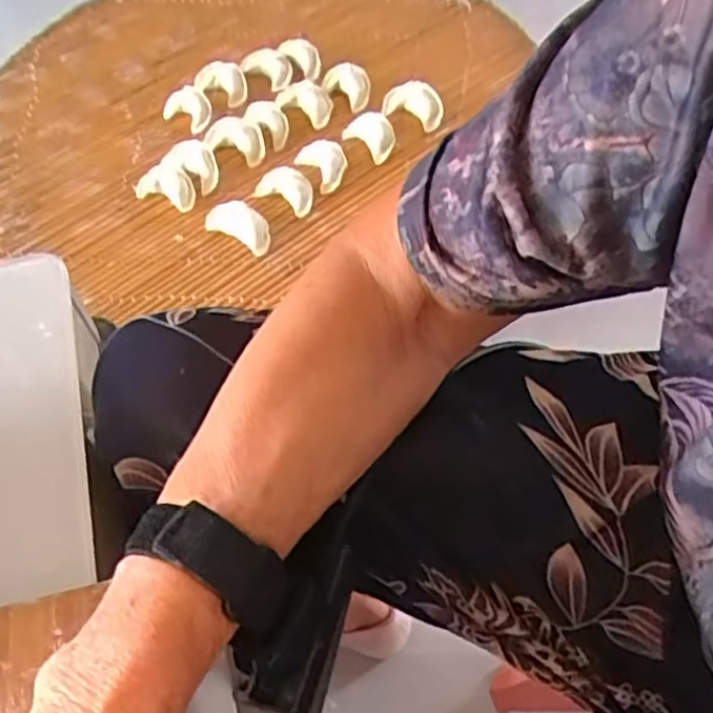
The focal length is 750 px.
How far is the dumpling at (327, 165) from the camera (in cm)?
73.0
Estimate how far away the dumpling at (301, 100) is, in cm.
77.8
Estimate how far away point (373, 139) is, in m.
0.735
